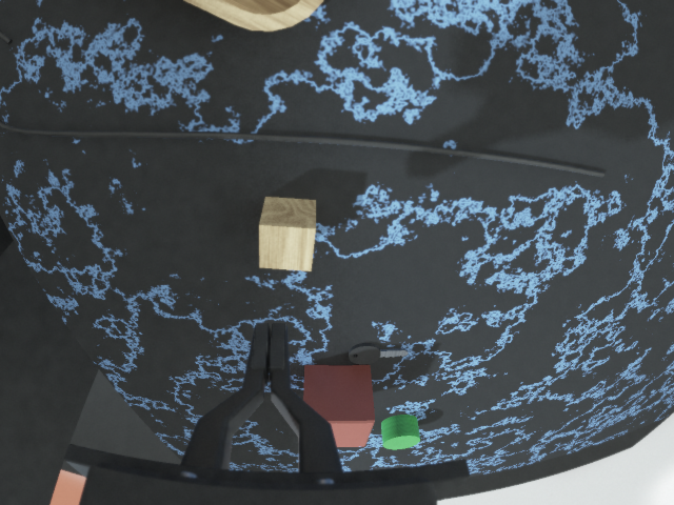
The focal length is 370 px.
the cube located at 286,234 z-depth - 158 mm.
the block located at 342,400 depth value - 240 mm.
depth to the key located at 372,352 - 252 mm.
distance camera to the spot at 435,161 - 166 mm.
